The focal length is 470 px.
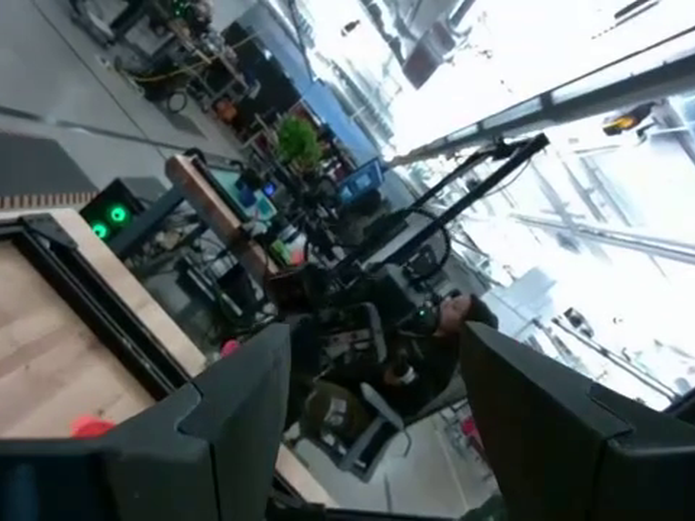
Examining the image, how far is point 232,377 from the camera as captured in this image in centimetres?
7.5

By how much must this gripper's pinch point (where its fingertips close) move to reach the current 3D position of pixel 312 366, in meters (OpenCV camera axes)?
(-0.041, 0.080, 0.328)

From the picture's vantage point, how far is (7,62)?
3093mm

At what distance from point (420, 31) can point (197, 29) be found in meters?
2.39

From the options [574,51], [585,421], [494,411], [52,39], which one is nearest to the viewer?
[585,421]

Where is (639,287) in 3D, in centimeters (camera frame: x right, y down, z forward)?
(276.9, 25.5, 446.6)

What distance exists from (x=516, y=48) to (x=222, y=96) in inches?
122.32

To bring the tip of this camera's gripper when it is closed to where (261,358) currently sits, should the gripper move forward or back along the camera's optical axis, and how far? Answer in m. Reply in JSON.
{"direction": "back", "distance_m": 0.025}

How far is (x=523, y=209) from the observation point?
17.521 ft

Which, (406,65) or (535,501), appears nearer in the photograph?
(535,501)

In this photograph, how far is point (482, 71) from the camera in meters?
4.47

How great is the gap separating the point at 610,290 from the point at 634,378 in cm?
91.0

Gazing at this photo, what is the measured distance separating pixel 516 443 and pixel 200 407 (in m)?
0.05

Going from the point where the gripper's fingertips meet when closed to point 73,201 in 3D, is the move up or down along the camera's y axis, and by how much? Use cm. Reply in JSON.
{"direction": "up", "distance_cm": 35.2}

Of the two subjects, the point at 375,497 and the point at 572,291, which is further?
the point at 572,291

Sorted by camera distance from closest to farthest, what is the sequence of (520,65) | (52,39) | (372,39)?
(520,65)
(52,39)
(372,39)

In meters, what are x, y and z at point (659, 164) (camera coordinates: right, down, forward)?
(2.308, -0.713, 3.484)

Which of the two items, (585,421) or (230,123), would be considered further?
(230,123)

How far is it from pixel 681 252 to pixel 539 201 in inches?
70.14

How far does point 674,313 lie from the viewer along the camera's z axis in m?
4.09

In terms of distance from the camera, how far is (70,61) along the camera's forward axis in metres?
4.19

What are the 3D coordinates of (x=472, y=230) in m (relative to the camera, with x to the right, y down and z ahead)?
(1.441, -0.342, 5.439)

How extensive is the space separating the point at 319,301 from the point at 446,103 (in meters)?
5.23

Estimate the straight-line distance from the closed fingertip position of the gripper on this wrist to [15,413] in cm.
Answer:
44.9

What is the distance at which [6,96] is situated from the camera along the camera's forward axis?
2787 mm

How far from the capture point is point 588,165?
4.33m

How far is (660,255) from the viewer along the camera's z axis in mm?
3939
